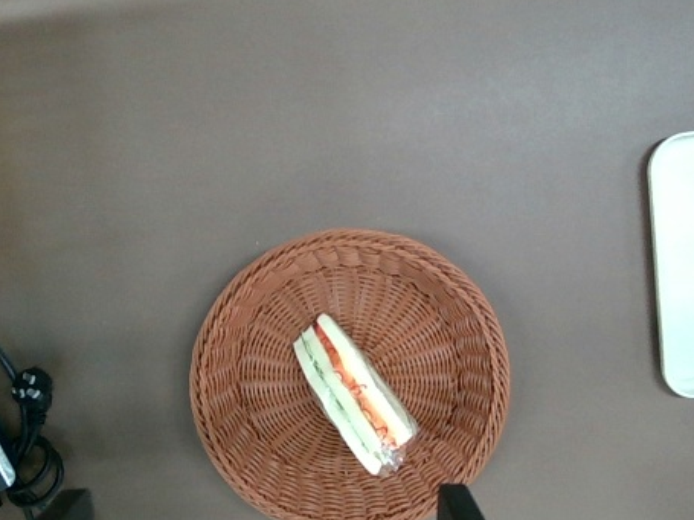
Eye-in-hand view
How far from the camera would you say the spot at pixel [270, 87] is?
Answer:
Roughly 56.1 cm from the viewpoint.
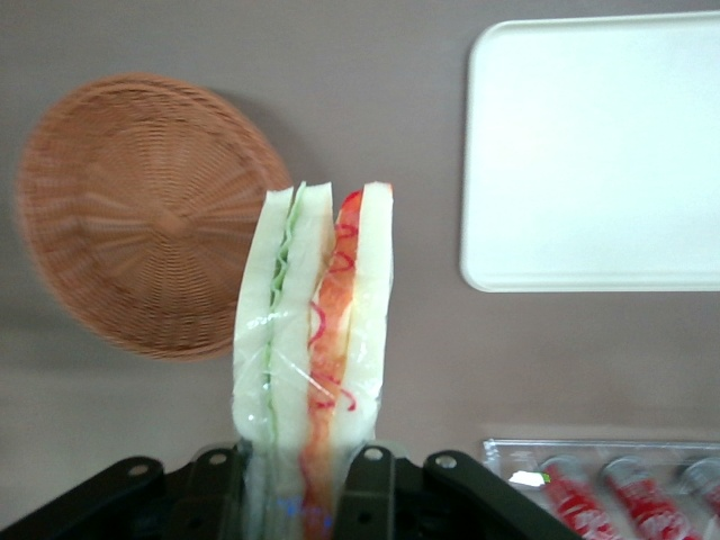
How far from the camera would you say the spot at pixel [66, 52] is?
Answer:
Roughly 44.0 cm from the viewpoint.
